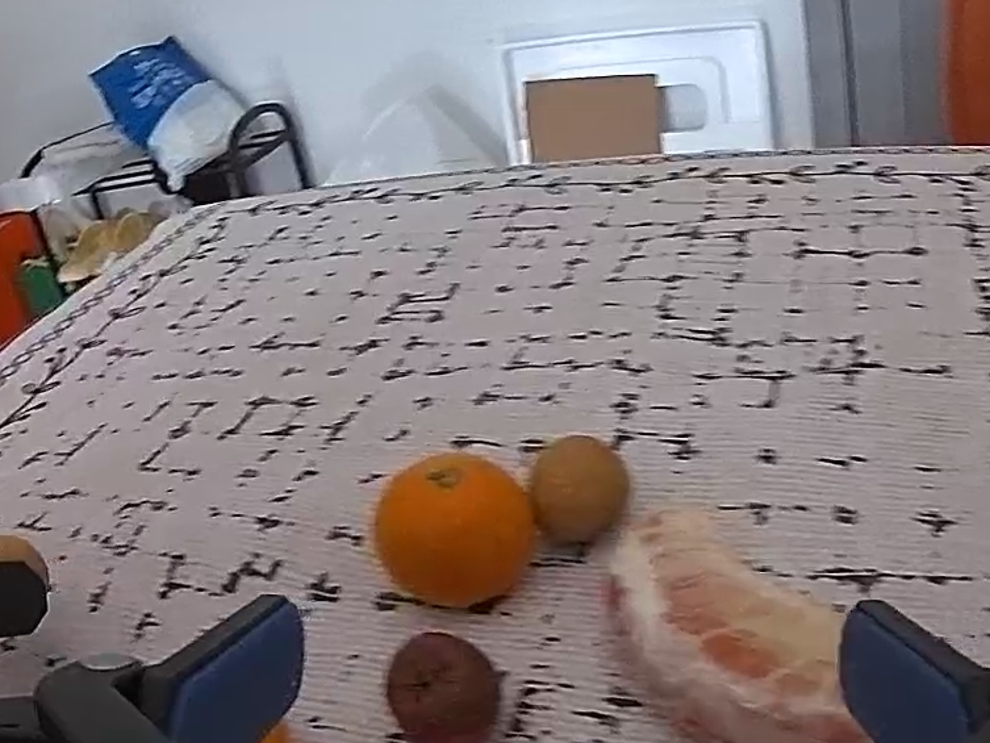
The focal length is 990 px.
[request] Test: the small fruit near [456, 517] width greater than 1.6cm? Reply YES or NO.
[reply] YES
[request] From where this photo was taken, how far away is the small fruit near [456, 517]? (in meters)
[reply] 0.225
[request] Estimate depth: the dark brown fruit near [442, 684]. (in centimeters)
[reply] 19.1
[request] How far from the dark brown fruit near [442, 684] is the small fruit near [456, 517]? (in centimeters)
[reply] 4.5
